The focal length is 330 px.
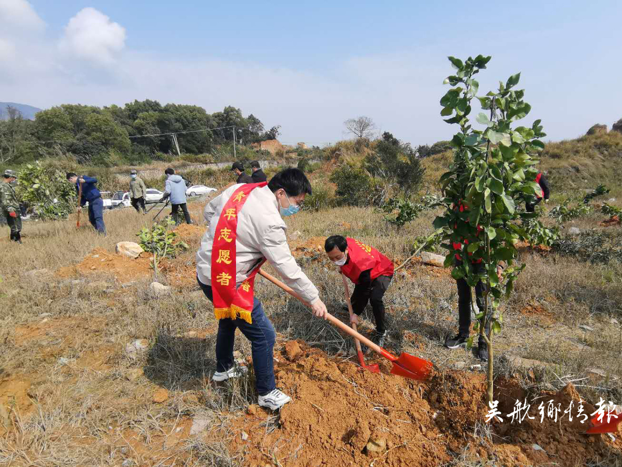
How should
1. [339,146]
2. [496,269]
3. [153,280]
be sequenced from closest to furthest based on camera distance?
[496,269], [153,280], [339,146]

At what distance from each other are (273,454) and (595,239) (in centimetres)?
522

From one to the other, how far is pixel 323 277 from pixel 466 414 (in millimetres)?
2520

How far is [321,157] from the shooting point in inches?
997

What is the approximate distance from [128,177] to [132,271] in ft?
66.4

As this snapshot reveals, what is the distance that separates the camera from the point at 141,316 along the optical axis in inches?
143

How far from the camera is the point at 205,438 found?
2170mm

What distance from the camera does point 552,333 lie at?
3092 mm

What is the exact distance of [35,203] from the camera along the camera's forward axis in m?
9.23

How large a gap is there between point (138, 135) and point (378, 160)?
34402 mm

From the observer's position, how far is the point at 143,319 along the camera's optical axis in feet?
11.8

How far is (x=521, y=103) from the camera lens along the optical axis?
1704mm

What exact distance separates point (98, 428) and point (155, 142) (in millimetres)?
40056

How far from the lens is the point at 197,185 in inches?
896

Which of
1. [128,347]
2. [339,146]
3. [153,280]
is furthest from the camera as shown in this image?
[339,146]

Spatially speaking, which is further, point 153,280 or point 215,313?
point 153,280

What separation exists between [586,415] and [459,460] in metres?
0.84

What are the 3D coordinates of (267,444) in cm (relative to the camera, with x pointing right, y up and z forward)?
(-28, -135, 209)

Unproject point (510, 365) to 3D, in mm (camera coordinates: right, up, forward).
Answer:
(1509, -997, 2477)

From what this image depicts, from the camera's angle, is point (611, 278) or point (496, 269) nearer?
point (496, 269)

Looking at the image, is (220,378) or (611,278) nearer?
(220,378)

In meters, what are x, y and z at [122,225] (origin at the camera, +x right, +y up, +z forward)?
(-4.92, 0.21, 8.52)

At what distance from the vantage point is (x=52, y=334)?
3.40m
